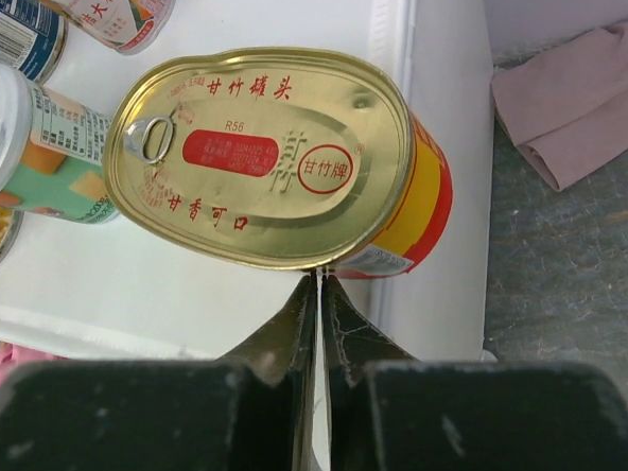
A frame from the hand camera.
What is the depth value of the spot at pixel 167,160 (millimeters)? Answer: I'd estimate 160 mm.
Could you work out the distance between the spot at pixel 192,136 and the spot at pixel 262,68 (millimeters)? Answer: That's roughly 36 mm.
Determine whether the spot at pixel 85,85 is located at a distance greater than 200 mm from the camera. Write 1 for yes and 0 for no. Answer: 1
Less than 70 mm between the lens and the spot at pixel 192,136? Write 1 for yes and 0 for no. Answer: 0
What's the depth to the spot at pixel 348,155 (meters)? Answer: Roughly 0.121 m from the viewpoint.
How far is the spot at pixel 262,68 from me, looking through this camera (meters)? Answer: Looks like 0.147 m.
